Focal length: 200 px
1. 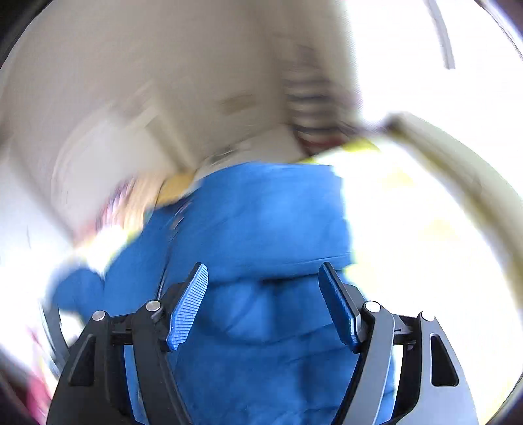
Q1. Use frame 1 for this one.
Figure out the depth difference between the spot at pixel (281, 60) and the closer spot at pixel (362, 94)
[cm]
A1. 28.8

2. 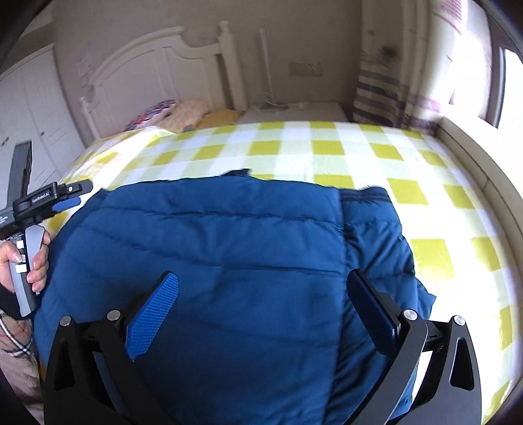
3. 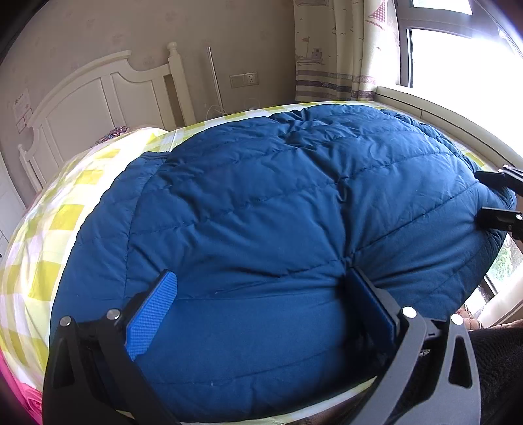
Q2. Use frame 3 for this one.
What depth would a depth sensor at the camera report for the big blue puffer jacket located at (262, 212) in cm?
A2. 12.3

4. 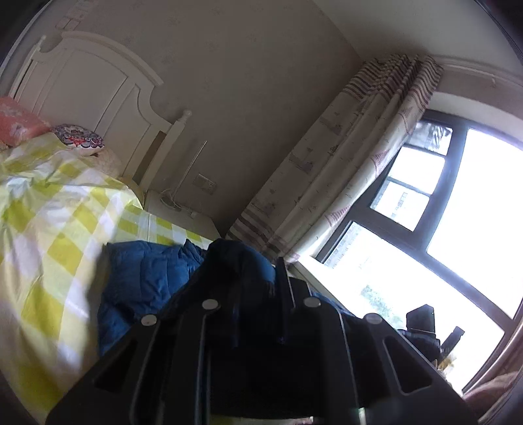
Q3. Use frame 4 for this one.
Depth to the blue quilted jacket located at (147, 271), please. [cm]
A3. 30.0

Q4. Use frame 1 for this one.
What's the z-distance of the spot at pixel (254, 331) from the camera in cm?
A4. 14.6

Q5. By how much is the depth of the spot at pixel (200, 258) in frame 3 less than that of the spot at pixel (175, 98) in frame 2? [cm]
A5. 94.3

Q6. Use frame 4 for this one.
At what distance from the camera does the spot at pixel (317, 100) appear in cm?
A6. 142.3

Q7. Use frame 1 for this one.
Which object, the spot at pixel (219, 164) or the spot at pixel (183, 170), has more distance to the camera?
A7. spot at pixel (183, 170)

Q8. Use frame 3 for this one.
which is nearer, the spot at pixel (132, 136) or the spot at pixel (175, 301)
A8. spot at pixel (175, 301)

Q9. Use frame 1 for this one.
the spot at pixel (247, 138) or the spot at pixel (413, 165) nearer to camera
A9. spot at pixel (413, 165)

